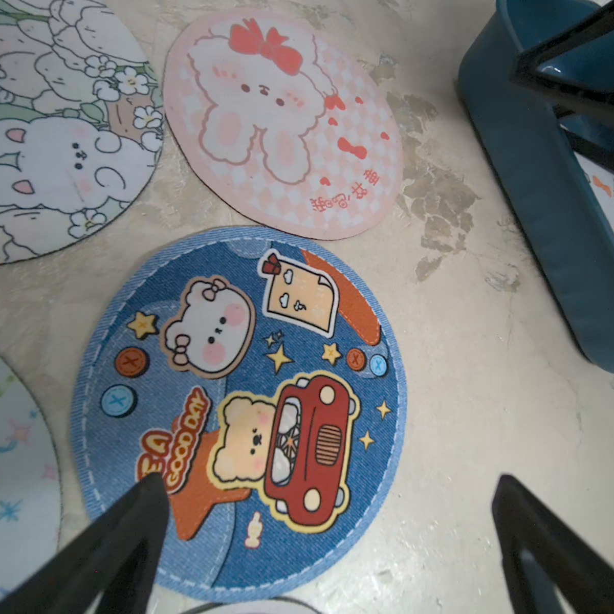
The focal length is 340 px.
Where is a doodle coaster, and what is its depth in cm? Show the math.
Location: (223, 397)
Edge pixels: (116, 295), (364, 530)
Apparent span = √((364 − 116)² + (530 − 295)²) = 342 px
Physical span ≈ 17.4 cm
Depth = focal length × physical span / apparent span = 340 × 17.4 / 342 = 17.3 cm
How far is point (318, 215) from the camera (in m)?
0.23
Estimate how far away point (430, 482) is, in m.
0.22
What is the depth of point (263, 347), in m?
0.19
